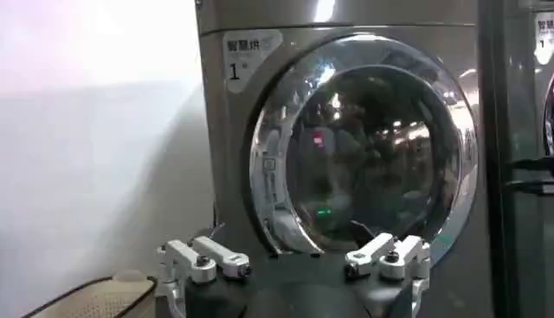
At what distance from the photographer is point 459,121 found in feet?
2.13

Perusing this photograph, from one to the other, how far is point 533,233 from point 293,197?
63.2 centimetres

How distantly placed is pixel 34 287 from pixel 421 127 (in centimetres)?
145.6

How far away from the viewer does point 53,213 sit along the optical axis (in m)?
1.09

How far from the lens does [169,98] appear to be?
1.19m

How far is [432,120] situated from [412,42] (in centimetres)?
18.1

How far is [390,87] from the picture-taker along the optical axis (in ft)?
2.10

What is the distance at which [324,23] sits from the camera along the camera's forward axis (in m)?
0.58

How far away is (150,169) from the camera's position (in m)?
1.18

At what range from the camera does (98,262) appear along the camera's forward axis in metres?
1.14

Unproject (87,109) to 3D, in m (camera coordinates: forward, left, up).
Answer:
(1.110, 0.743, 0.209)

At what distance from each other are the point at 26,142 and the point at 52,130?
0.10m

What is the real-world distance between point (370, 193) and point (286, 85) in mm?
313

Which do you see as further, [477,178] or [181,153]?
[181,153]

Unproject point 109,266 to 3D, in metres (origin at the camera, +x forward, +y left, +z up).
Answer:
(1.156, 0.686, -0.424)

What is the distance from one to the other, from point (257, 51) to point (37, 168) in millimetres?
1034

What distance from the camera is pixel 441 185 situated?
665 millimetres

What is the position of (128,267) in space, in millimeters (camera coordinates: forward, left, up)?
(1174, 617, -434)

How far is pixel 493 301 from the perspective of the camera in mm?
743

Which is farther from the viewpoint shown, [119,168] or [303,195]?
[119,168]

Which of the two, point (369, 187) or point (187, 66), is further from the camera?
point (187, 66)
